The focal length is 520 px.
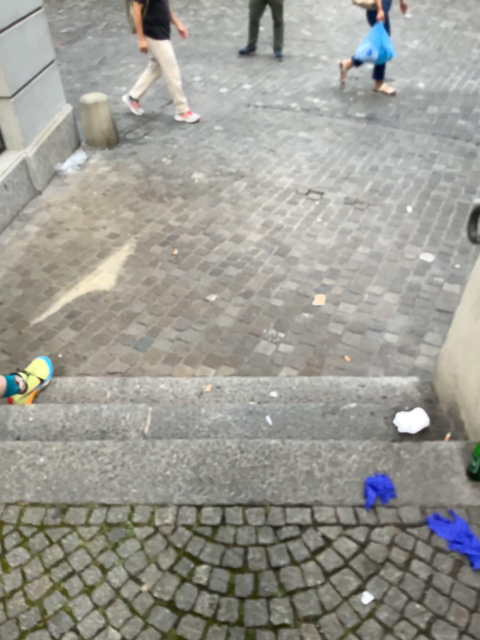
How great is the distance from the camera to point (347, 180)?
174 inches

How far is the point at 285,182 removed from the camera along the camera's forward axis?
4.39 m

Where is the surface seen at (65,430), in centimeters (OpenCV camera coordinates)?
(-67, 45, 200)

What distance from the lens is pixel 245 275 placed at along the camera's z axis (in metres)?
3.33

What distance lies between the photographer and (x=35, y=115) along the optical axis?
4.22 m

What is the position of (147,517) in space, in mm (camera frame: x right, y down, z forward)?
(-277, 618, 1584)

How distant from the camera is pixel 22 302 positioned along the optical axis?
3133mm

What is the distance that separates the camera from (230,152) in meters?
4.92

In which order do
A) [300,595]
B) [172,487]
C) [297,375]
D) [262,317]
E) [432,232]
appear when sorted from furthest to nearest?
[432,232]
[262,317]
[297,375]
[172,487]
[300,595]

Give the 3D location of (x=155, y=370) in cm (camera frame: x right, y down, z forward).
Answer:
(-43, 29, 266)

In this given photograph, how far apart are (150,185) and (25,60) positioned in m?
1.33

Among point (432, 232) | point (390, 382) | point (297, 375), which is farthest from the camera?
point (432, 232)

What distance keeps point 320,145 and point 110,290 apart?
278 centimetres

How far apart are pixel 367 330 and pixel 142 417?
4.58ft

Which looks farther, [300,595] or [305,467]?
[305,467]

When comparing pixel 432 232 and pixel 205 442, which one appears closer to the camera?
pixel 205 442

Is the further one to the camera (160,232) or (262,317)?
(160,232)

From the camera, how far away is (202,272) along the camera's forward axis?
336 cm

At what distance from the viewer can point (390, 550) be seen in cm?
147

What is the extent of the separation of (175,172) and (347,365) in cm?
273

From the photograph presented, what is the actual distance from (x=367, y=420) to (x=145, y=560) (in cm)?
102

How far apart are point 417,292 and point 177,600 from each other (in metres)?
2.35

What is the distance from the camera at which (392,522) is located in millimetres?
1543
